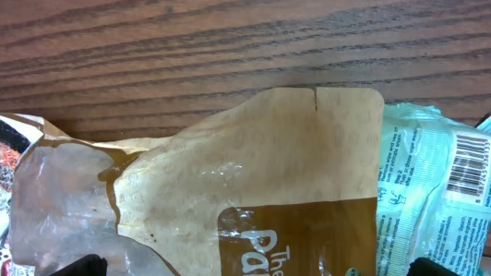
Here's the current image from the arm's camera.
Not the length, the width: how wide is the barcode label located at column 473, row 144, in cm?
1.5 cm
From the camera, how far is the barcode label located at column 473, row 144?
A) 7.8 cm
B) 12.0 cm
B
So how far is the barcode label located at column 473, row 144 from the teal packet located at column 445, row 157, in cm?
1.2 cm
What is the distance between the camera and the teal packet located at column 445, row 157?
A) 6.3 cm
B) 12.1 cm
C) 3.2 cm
B
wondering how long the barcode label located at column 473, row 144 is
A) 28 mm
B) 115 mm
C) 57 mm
A
